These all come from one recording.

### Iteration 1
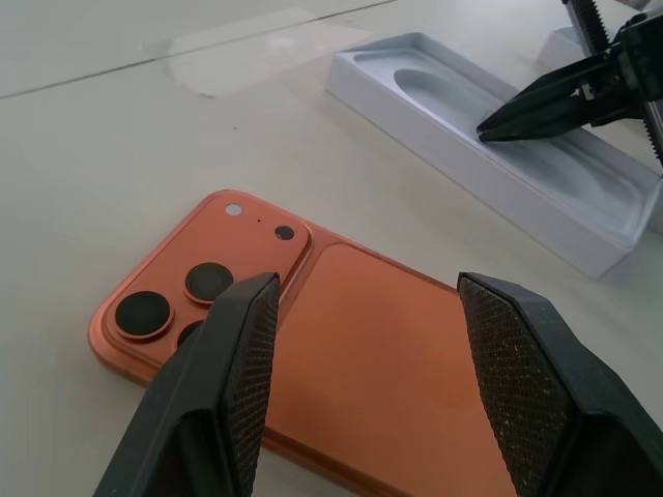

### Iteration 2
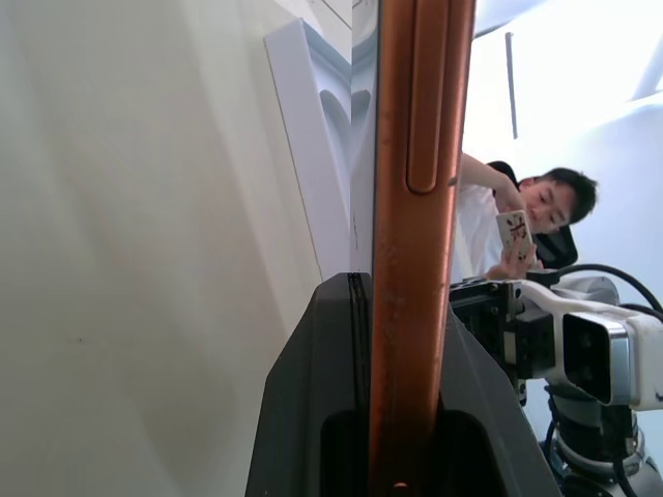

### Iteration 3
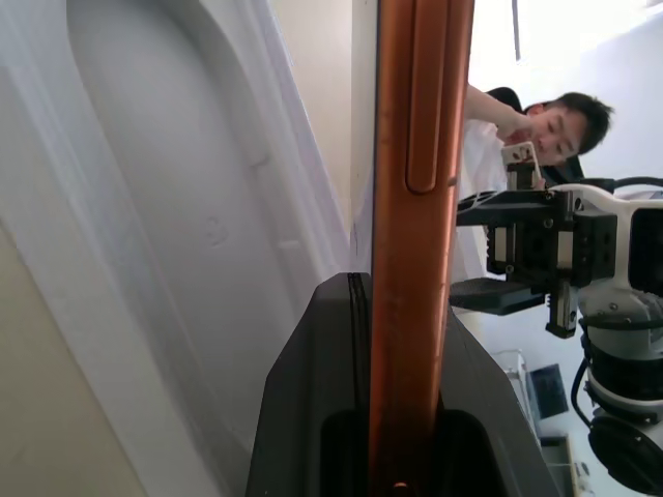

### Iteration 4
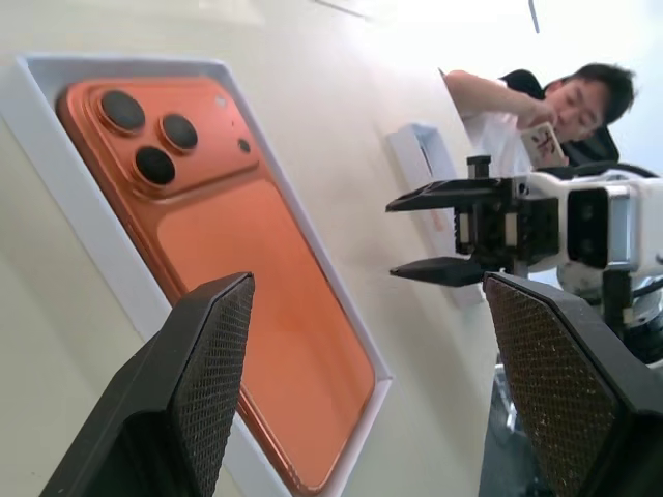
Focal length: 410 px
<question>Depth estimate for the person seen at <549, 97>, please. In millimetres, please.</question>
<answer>About 1017 mm</answer>
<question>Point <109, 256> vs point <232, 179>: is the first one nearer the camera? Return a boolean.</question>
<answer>True</answer>
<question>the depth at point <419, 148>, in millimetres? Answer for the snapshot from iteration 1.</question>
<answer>About 229 mm</answer>
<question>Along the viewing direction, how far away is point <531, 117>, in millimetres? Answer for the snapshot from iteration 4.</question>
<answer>About 948 mm</answer>
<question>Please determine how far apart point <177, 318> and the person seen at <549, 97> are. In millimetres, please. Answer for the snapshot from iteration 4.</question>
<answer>About 1169 mm</answer>
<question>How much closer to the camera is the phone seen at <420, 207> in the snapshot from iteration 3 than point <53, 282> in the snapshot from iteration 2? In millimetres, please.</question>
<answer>48 mm</answer>
